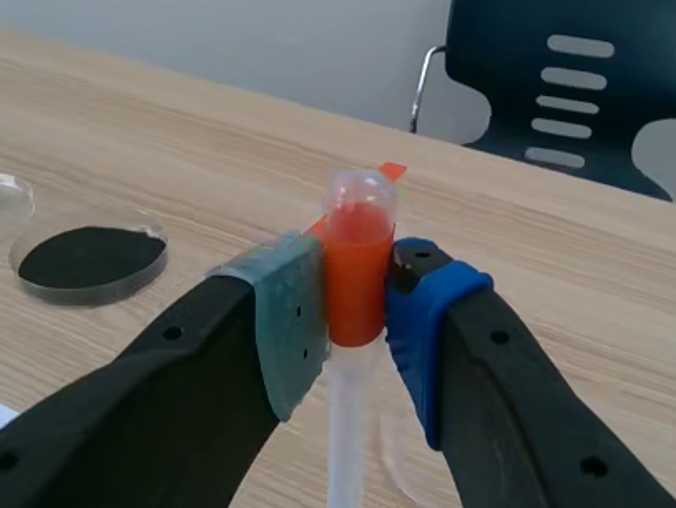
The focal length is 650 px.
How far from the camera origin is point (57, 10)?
1.211 metres

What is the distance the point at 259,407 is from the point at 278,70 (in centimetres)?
126.2

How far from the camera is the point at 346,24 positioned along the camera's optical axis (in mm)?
1241

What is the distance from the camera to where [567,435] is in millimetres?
68

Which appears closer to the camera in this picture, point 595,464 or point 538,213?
point 595,464

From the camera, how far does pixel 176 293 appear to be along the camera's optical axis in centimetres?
39.8

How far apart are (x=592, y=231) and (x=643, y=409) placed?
6.69 inches

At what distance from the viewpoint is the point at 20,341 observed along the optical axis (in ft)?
1.195

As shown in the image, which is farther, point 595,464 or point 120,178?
point 120,178

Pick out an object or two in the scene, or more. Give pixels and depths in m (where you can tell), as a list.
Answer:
- tube [344, 450]
- orange bulb [359, 241]: 0.115 m

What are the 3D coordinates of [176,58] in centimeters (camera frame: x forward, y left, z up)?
(128.5, 30.6, 37.6)

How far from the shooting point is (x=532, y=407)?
0.237ft

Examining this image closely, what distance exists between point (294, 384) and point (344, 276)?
2.1 cm

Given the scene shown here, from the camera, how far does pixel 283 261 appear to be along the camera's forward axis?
0.355 ft

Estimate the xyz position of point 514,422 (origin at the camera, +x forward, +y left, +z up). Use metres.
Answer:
(0.071, -0.020, -0.019)

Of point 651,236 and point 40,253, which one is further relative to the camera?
point 651,236

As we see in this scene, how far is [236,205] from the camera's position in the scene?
479 millimetres

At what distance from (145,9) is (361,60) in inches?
15.97
